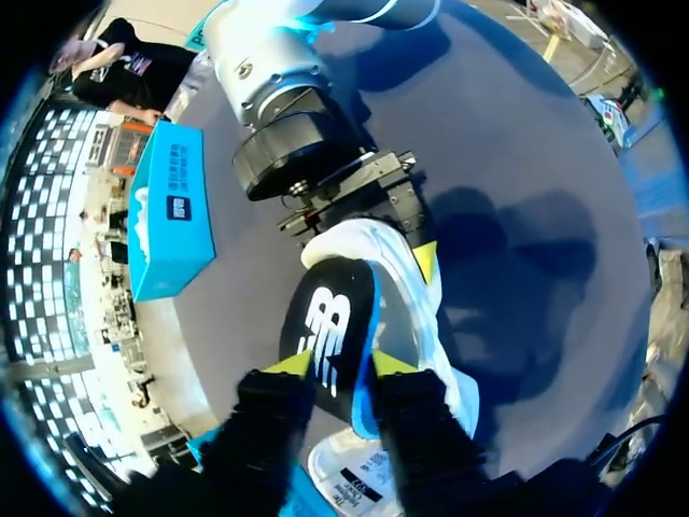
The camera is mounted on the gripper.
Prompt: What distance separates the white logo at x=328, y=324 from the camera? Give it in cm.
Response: 12.3 cm

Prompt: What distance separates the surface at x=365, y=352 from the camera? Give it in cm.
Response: 10.4 cm

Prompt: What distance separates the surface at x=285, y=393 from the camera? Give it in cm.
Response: 7.4 cm

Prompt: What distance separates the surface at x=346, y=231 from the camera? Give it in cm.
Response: 14.1 cm

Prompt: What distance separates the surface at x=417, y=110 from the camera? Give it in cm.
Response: 20.8 cm

